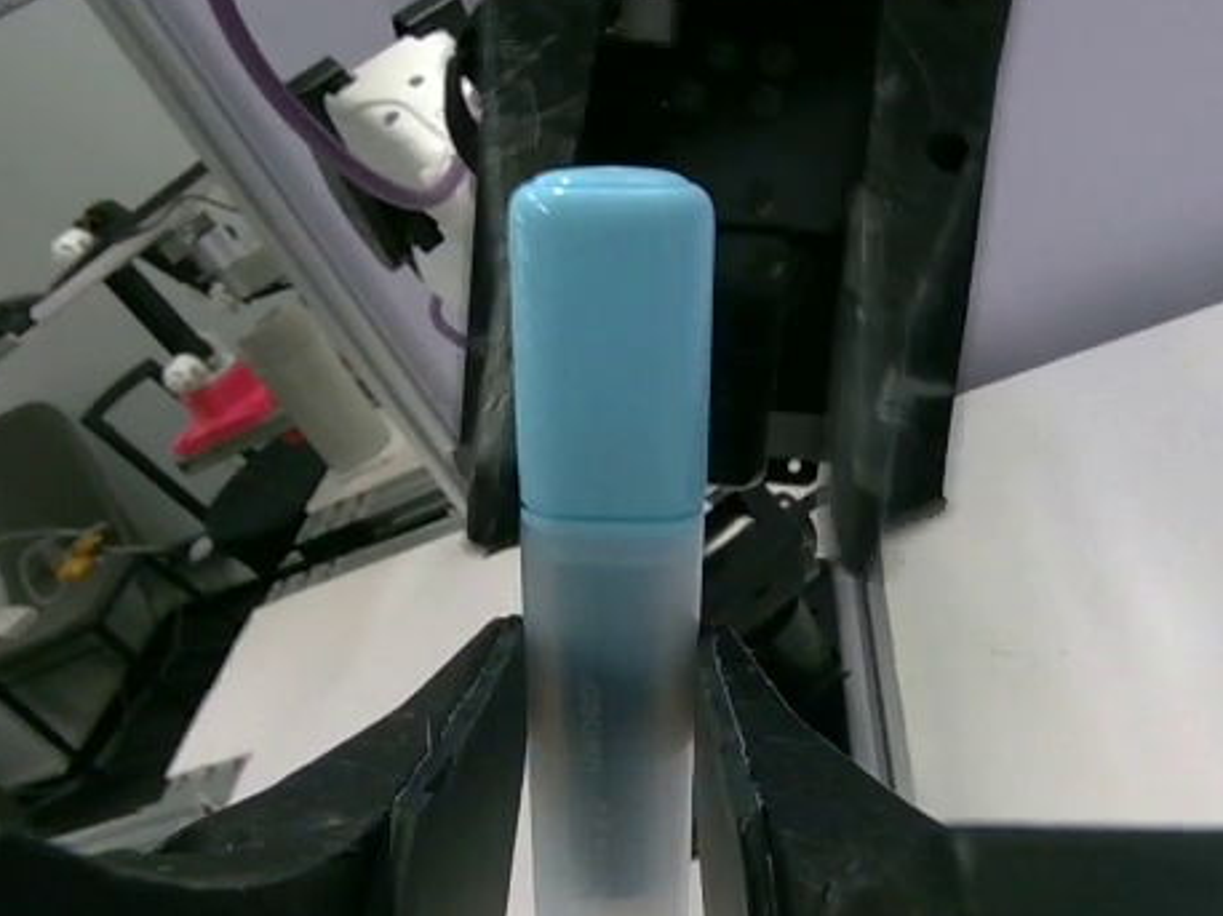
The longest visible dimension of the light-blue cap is four centimetres.
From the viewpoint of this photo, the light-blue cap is twelve centimetres away.
